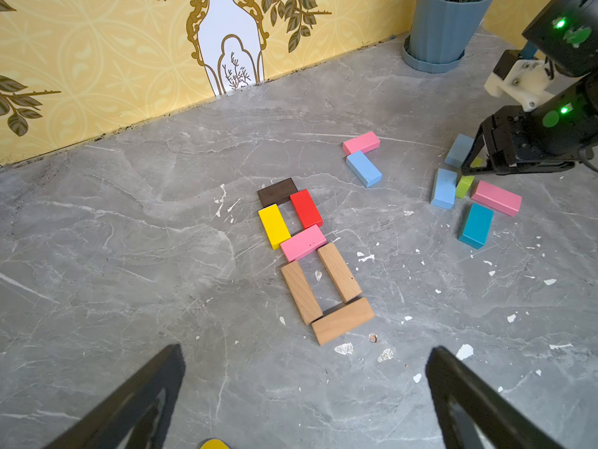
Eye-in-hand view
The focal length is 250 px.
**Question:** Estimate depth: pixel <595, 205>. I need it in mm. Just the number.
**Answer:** 369

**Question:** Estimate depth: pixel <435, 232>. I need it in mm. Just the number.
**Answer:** 362

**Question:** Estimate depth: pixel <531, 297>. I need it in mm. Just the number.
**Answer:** 315

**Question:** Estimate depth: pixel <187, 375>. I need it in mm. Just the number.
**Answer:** 298

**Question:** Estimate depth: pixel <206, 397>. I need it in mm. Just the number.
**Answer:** 287

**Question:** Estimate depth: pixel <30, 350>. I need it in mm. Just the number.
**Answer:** 319

